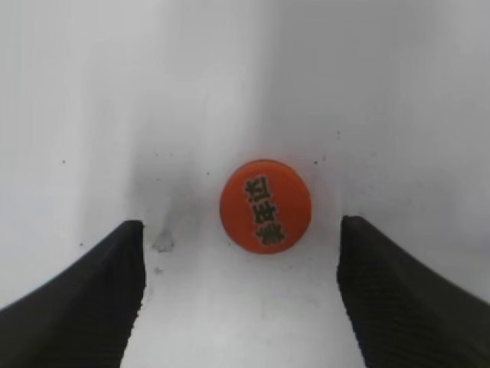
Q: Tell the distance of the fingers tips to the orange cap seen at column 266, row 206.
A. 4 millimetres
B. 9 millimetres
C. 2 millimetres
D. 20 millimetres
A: D
